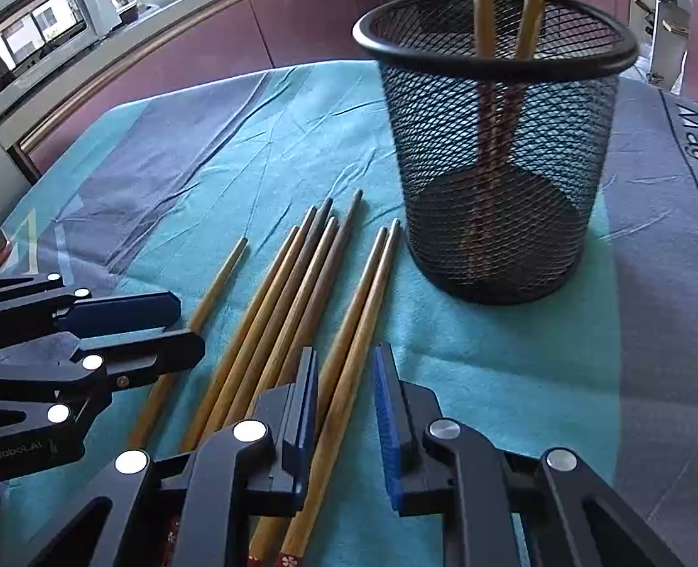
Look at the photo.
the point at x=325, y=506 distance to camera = 0.112 meters
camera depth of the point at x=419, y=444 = 0.080 meters
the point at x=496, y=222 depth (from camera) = 0.114 meters
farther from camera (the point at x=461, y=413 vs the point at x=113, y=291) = The point at x=113, y=291
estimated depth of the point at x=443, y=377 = 0.131 meters
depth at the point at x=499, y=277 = 0.132 meters
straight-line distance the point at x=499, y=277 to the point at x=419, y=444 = 0.075 meters
